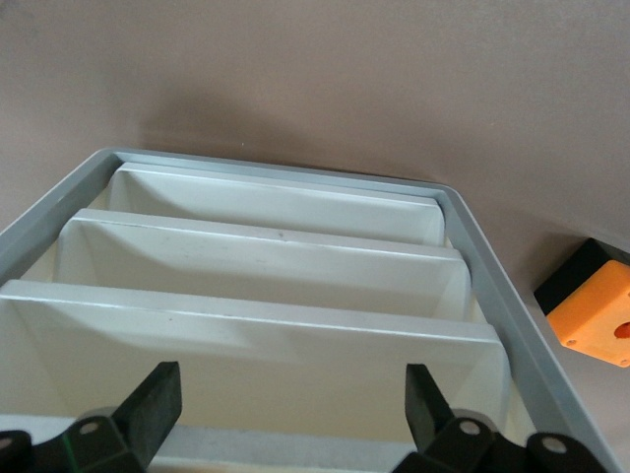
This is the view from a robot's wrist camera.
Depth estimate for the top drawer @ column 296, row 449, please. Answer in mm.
Close to 143 millimeters.

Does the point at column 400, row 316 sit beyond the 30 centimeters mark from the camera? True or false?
False.

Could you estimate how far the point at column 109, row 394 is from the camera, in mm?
The camera is 221 millimeters from the point at column 109, row 394.

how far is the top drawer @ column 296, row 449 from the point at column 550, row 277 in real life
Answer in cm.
roughly 31.9 centimeters

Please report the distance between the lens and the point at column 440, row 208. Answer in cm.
Around 30.3 centimeters.

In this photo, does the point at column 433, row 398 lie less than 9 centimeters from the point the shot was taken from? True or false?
False.

